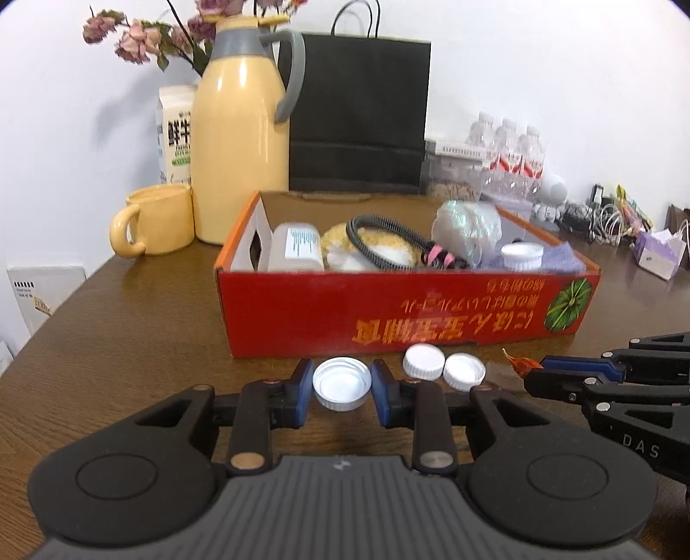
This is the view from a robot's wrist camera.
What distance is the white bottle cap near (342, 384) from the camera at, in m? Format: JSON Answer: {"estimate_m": 0.139}
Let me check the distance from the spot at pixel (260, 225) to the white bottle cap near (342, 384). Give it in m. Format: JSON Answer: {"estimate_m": 0.250}
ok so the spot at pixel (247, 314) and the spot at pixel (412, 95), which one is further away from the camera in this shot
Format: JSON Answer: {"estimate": "spot at pixel (412, 95)"}
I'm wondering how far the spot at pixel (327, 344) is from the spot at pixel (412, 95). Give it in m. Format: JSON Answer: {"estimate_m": 0.442}
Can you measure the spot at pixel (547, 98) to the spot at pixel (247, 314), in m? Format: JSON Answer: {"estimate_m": 0.792}
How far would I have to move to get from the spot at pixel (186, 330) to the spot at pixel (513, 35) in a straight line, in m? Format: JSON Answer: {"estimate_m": 0.816}
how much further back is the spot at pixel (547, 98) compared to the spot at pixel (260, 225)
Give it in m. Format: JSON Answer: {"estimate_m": 0.203}
